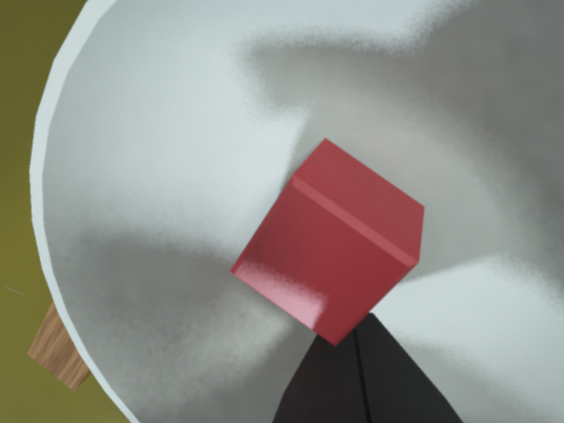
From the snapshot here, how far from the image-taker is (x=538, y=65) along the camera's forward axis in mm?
80

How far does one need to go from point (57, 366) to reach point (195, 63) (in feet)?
0.47

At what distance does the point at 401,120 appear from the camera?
0.333 feet

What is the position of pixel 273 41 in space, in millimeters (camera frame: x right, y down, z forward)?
(-2, -35, 91)

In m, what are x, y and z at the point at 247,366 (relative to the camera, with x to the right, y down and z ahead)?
(-0.010, 0.048, 0.132)

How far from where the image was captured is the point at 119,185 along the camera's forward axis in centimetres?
10.5

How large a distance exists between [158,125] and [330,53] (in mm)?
42

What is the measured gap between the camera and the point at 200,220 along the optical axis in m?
0.12

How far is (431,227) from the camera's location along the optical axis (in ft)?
0.36

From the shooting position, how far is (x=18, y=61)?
0.14 metres

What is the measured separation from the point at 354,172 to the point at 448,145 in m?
0.02

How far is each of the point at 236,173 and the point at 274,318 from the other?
0.156ft

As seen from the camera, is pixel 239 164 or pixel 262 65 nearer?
pixel 262 65

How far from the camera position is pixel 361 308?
0.09 metres

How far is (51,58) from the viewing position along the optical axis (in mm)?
131
